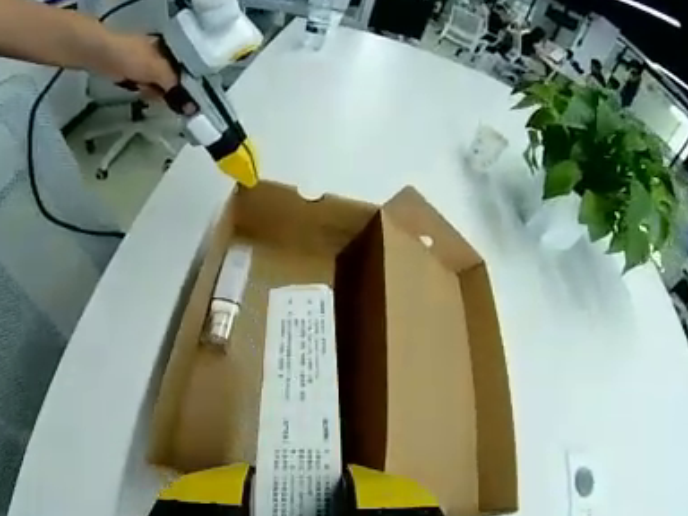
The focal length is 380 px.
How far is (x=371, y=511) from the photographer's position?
0.08 meters

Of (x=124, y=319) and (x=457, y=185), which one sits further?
(x=457, y=185)

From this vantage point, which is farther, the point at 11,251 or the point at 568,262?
the point at 568,262

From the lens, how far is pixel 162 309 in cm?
34.3

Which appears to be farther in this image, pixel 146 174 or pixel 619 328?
pixel 146 174

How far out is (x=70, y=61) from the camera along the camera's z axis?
23.2 cm

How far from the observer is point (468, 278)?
456 millimetres

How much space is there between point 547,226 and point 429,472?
0.53 metres

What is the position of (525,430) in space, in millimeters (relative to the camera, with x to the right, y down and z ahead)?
(217, 192, 371)

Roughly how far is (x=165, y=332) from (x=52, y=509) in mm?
202

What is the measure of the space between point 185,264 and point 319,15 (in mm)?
952

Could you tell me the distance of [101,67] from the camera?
252 millimetres

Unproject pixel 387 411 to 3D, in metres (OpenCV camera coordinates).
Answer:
(0.033, 0.106, 0.249)

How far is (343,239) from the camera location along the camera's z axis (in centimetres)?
42.8

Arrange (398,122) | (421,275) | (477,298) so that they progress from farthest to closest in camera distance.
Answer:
1. (398,122)
2. (477,298)
3. (421,275)

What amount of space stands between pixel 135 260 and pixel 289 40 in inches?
38.60

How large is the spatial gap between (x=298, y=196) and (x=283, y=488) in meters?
0.33

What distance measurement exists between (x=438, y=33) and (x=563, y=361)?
481.5cm

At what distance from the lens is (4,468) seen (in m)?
0.20

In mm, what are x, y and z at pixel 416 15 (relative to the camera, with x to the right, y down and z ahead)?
(576, -1770, 2328)

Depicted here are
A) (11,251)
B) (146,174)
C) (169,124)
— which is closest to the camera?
(11,251)

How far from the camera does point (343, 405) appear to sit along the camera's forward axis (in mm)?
318

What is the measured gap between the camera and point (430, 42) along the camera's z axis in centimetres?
411.7
